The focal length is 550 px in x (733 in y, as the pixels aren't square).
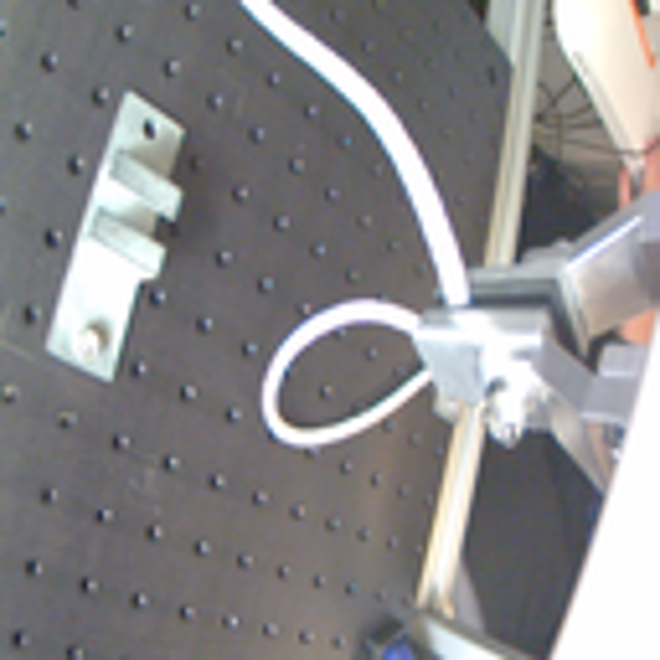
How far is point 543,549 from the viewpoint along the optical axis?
0.447 metres

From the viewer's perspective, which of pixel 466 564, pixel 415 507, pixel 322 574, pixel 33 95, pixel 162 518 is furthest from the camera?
pixel 466 564

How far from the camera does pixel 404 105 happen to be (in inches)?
12.62

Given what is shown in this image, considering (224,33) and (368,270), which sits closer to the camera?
(224,33)

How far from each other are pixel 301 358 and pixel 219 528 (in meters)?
0.076

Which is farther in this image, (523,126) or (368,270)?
(523,126)

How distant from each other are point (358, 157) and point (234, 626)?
19.8cm

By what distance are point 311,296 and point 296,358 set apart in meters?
0.025

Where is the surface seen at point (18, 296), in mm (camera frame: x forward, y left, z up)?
(193, 121, 11)

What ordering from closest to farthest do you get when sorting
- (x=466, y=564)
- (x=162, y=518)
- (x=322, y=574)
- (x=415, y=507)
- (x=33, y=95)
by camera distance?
(x=33, y=95)
(x=162, y=518)
(x=322, y=574)
(x=415, y=507)
(x=466, y=564)

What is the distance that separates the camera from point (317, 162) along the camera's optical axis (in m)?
0.281

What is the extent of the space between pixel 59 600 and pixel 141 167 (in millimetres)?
138

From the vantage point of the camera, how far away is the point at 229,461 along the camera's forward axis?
254 millimetres

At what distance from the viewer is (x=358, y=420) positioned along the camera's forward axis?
298 mm

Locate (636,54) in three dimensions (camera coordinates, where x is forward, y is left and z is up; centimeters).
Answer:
(52.2, -34.5, 23.4)

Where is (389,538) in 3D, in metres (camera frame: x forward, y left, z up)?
(0.324, -0.038, -0.093)

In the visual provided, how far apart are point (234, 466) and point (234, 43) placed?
153 millimetres

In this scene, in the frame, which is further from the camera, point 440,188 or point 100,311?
point 440,188

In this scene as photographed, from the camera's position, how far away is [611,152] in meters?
0.703

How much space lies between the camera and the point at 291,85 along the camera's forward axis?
27.0 centimetres

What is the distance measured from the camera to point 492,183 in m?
0.378

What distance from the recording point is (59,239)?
0.666 ft
